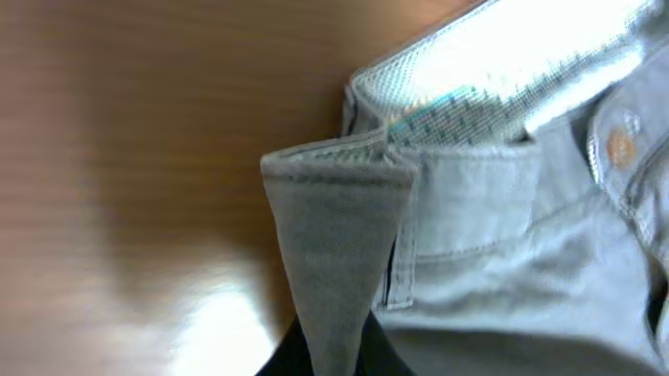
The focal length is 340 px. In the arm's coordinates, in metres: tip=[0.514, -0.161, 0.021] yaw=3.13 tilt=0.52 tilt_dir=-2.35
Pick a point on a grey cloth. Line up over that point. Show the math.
Grey cloth: at (521, 219)
Where the gripper would land: (304, 274)
Offset right in the picture ≈ 0.107 m
Offset up in the picture ≈ 0.013 m
Picture right, in the arm's axes = (cos(yaw), sin(yaw)) = (cos(3.13), sin(3.13)) = (-1.000, 0.012)
Picture up, in the arm's axes = (-sin(yaw), cos(yaw)) = (-0.012, -1.000)
Move = offset right × picture right + offset up × picture up = 0.107 × (-1.000, 0.012) + 0.013 × (-0.012, -1.000) = (-0.107, -0.012) m
Goal = tip + move = (0.514, -0.161) + (-0.107, -0.012) = (0.407, -0.173) m
Distance to move = √((-0.107)² + (-0.012)²) = 0.108 m
Lined up already (within 0.02 m)? 0.108 ≥ 0.02, so no
